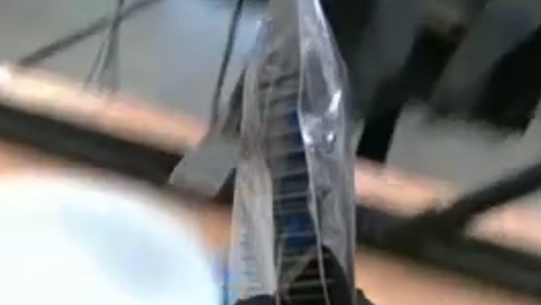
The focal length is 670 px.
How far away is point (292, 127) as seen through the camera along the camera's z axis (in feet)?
0.304

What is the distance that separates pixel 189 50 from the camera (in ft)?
11.201

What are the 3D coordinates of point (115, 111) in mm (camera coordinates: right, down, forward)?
(-181, -47, 771)

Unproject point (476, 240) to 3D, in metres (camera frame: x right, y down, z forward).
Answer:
(0.194, 0.084, 0.631)

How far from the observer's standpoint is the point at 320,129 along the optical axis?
9.2cm

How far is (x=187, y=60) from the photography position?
10.775 feet

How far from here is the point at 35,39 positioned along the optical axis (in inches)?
130.31

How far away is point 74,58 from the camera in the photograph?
315.9 centimetres

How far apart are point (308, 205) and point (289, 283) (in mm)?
11

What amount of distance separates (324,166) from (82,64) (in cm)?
315.0

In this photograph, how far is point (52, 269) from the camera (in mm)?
189

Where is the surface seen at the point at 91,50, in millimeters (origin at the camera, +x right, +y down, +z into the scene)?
(-898, -508, 3323)

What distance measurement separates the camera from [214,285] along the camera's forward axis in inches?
7.81

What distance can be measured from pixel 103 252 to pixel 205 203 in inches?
17.05

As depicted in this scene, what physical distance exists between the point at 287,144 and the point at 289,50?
0.014m

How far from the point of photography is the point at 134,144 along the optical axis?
69.7cm
